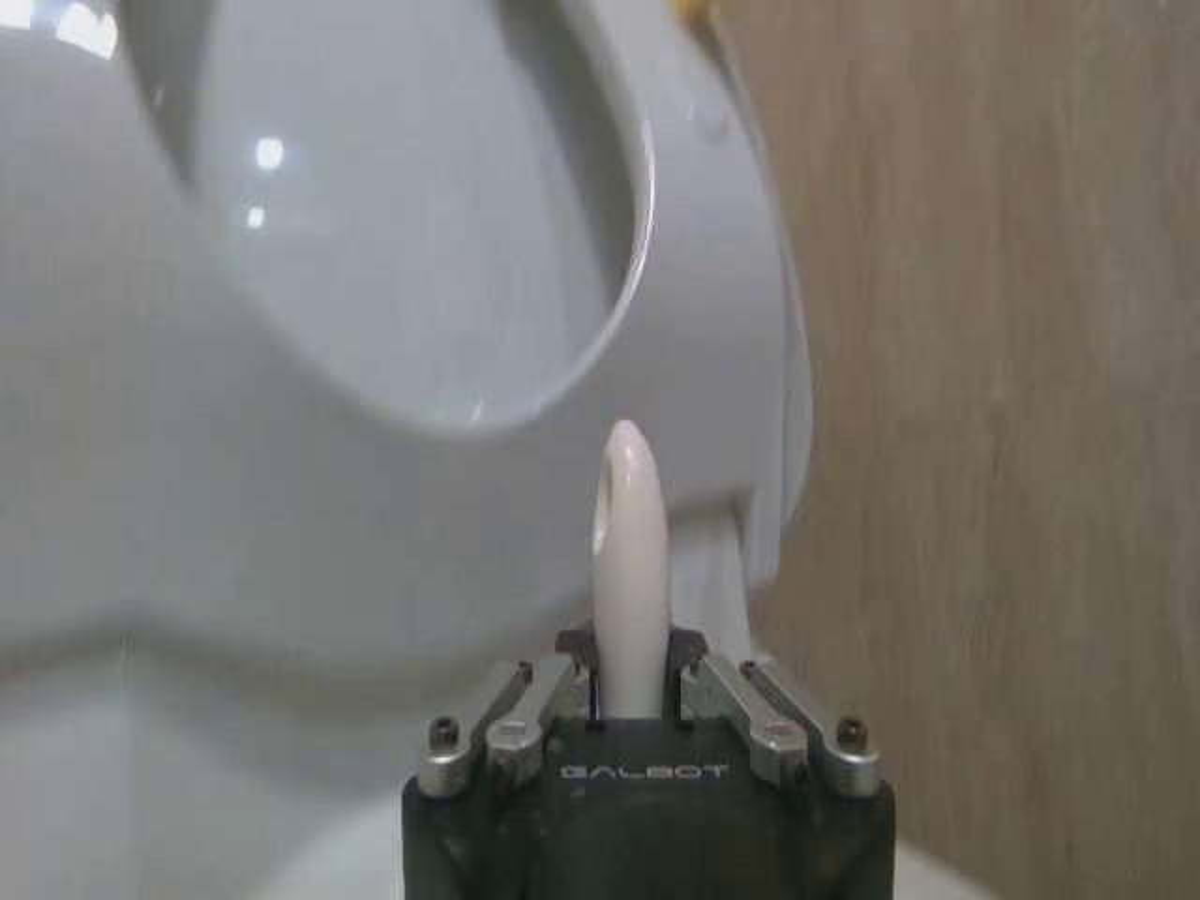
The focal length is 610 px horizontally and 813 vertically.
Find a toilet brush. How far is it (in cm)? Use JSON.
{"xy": [630, 561], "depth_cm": 18.1}
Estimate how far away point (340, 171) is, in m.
0.28
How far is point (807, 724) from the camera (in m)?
0.13
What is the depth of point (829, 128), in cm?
65.0
